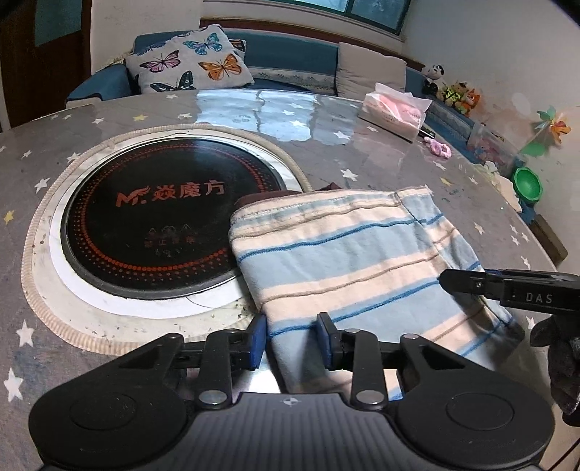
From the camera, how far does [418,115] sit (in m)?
0.424

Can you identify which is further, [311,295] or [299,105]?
[299,105]

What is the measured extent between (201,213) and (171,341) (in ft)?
0.540

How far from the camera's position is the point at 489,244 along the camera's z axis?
298mm

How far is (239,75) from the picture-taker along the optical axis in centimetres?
121.1

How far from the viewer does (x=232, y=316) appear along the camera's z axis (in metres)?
0.174

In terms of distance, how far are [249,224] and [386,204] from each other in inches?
5.14

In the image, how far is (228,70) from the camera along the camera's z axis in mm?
1168

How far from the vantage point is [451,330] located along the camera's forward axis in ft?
0.571

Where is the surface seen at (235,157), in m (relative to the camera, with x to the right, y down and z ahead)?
(-0.067, -0.116, 0.301)

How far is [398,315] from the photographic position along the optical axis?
174 millimetres

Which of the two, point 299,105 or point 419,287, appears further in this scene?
point 299,105

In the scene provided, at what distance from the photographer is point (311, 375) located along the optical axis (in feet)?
0.459

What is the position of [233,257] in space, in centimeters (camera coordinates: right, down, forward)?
(-4.7, 0.1, 20.9)

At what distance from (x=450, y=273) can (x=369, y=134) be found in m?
0.326

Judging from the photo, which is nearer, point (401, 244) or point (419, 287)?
point (419, 287)

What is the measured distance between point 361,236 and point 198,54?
1469mm

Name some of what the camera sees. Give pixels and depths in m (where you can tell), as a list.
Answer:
- round star-patterned table (362,153): 0.367 m
- green bowl (526,184)
- butterfly pillow (192,62): 1.067 m
- tissue box (395,112): 0.434 m
- blue-and-cream striped cloth (345,253): 0.203 m
- black cooktop disc (163,216): 0.221 m
